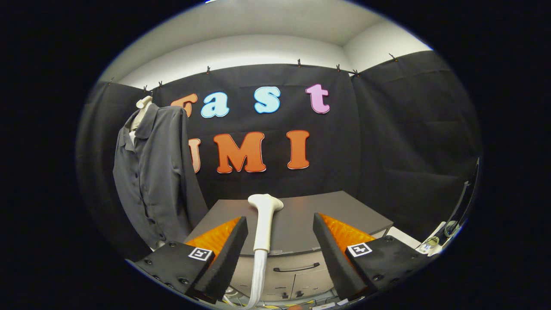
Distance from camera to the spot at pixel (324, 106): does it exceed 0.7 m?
Yes
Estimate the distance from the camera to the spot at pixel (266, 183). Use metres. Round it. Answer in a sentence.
The picture puts the spot at pixel (266, 183) at a depth of 1.07 m.
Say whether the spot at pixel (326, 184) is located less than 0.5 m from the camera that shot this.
No
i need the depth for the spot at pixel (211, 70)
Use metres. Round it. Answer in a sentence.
Looking through the camera, the spot at pixel (211, 70) is about 0.95 m away.
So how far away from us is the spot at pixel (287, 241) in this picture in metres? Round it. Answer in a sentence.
The depth at the spot at pixel (287, 241) is 0.25 m.
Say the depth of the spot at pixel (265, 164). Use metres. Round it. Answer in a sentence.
From the lens, the spot at pixel (265, 164) is about 1.05 m away.
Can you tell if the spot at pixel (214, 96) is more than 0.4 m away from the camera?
Yes
